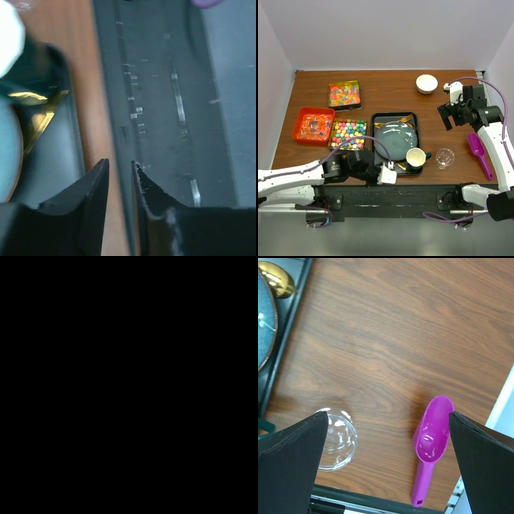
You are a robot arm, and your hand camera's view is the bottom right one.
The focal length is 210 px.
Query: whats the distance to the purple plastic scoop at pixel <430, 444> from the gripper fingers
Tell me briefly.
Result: 25.6 centimeters in a straight line.
